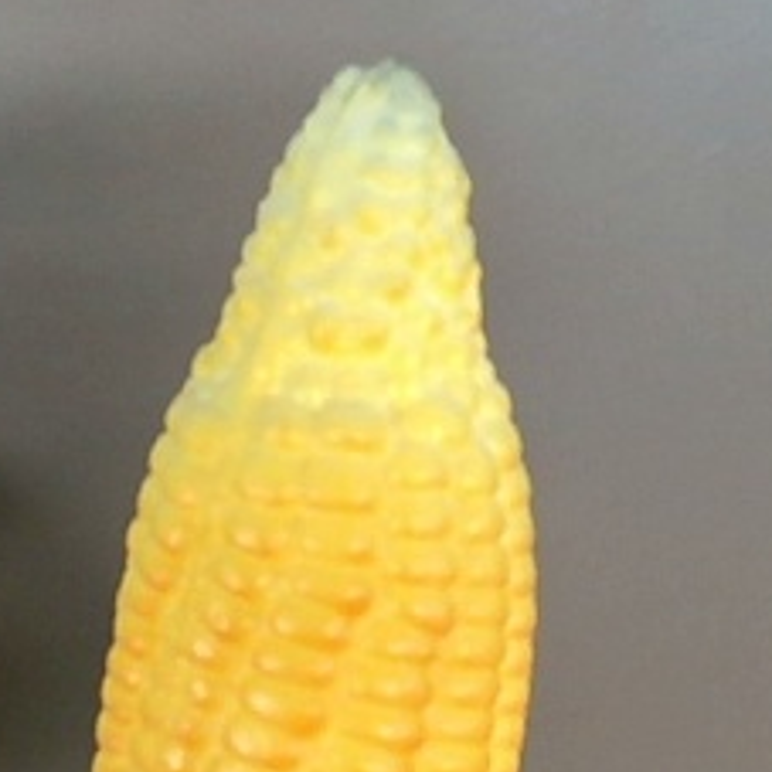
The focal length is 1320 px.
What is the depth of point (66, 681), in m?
0.450
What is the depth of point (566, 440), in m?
0.420
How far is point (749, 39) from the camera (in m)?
0.383
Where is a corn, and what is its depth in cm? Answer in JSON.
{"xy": [314, 695], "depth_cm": 11.1}
